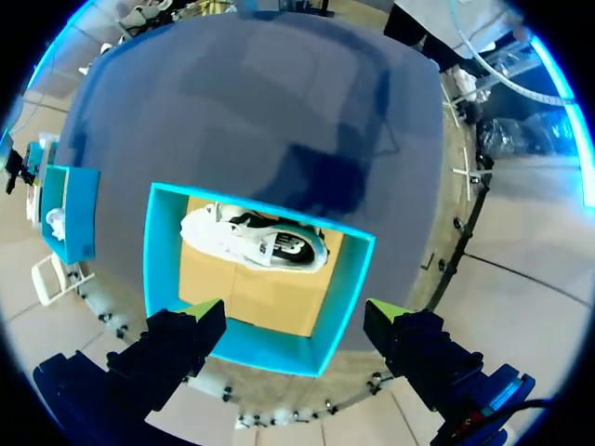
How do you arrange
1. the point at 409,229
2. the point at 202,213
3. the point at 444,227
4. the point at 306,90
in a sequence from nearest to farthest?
1. the point at 202,213
2. the point at 306,90
3. the point at 409,229
4. the point at 444,227

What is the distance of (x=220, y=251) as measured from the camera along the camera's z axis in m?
0.322

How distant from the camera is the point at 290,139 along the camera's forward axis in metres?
0.393

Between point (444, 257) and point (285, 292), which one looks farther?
point (444, 257)

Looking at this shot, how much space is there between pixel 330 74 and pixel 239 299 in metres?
0.591

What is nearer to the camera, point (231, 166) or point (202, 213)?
point (202, 213)

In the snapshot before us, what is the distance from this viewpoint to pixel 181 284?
0.417 m

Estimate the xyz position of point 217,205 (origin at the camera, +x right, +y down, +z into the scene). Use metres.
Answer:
(-0.144, -0.040, 0.339)

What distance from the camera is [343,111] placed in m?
0.387

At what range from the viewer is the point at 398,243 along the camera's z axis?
427mm

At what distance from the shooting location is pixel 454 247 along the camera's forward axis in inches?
49.71

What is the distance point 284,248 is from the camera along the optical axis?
0.370 metres

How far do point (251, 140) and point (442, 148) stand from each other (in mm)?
508

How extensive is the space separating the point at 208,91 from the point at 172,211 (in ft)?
1.017

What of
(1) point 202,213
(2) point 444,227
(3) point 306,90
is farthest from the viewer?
(2) point 444,227

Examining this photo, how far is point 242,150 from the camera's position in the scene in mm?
392

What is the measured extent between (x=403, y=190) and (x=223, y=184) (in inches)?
16.17

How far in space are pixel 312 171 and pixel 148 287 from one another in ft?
1.339

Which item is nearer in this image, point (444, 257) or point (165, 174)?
point (165, 174)

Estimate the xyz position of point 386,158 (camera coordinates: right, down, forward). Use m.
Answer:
(0.209, -0.160, 0.403)

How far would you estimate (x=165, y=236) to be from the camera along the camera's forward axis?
333mm

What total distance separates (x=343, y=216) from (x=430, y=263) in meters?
1.327

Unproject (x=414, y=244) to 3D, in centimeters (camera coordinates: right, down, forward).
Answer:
(29.7, 4.3, 43.0)
